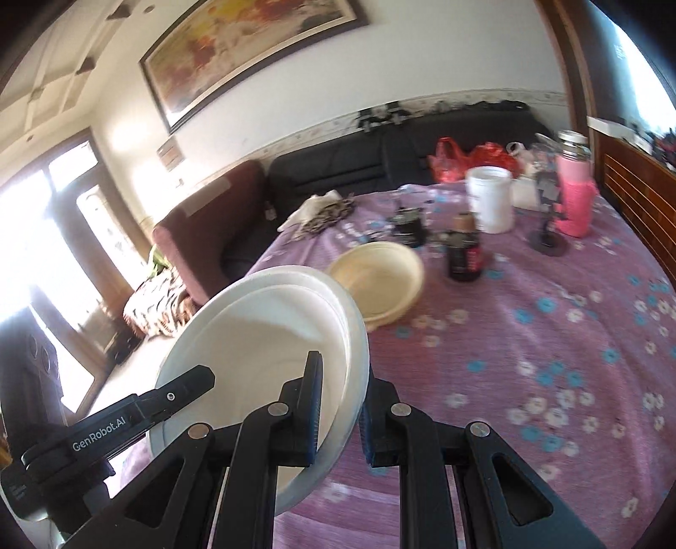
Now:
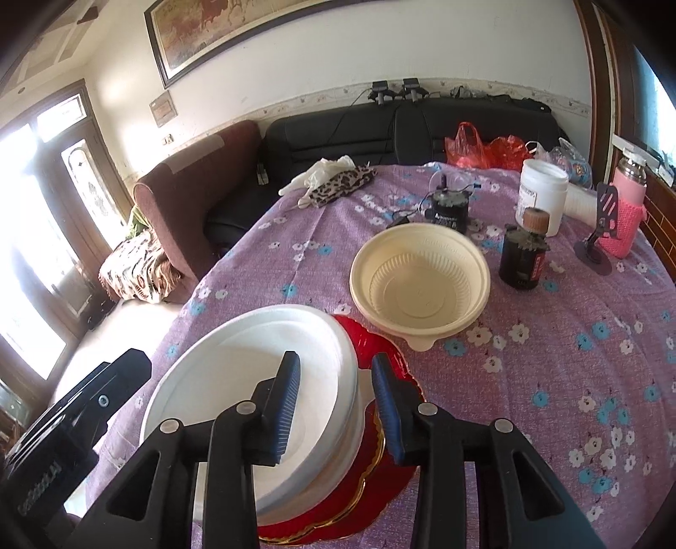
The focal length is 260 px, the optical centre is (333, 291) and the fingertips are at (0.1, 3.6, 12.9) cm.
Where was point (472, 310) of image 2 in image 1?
[405, 301]
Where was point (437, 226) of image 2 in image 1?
[385, 242]
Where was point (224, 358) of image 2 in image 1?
[221, 335]
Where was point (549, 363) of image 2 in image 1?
[486, 337]
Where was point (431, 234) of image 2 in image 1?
[382, 249]
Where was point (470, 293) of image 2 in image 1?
[406, 290]
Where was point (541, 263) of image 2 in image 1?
[478, 256]
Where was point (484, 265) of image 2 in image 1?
[418, 267]
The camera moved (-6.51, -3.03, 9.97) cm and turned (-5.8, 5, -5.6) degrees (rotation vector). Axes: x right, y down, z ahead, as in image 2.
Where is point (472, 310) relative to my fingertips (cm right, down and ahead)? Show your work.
In image 1: (405, 301)
Lens distortion: too large to triangulate
Estimated depth ≈ 20.9 cm
Right of the camera ≈ 12.5 cm
Down from the camera ≈ 1.7 cm
From the fingertips = (right, down, depth) - fingertips = (12.5, 1.7, 20.9) - (0.1, 3.6, 12.9) = (12.4, -1.9, 8.0) cm
Between the fingers? no
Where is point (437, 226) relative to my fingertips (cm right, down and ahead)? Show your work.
In image 1: (385, 242)
Lens distortion: too large to triangulate
Estimated depth ≈ 27.6 cm
Right of the camera ≈ 11.9 cm
Down from the camera ≈ -7.5 cm
From the fingertips = (right, down, depth) - fingertips = (11.9, -7.5, 27.6) - (0.1, 3.6, 12.9) = (11.8, -11.1, 14.7) cm
Between the fingers? no
